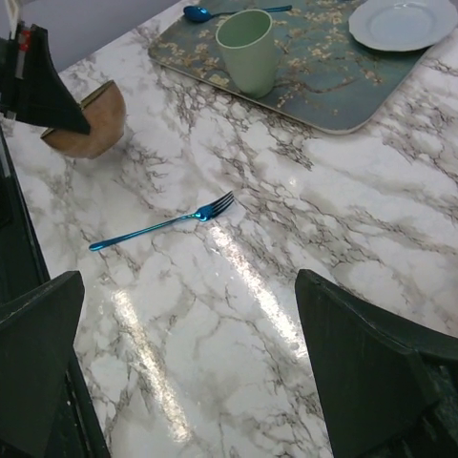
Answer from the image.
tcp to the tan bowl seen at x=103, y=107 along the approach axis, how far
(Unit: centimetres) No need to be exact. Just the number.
36
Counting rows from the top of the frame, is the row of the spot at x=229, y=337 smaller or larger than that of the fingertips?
larger
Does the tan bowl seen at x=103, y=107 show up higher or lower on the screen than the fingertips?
higher
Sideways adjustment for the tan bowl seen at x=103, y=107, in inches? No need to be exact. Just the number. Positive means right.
-5
